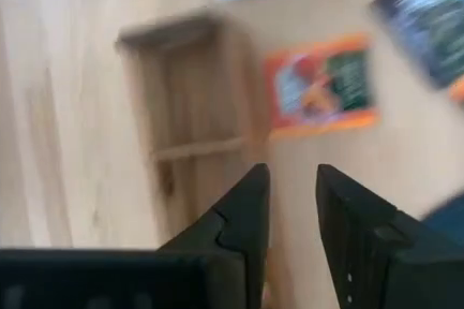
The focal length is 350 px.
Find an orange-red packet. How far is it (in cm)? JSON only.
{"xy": [320, 98], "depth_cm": 25.0}
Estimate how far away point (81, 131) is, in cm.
30.9
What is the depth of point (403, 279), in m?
0.05
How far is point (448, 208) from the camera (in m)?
0.23
